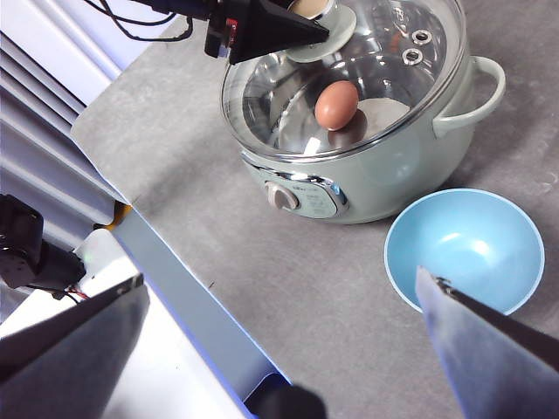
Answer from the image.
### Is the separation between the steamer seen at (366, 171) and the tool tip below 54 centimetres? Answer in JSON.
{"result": true}

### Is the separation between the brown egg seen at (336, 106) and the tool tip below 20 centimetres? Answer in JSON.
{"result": false}

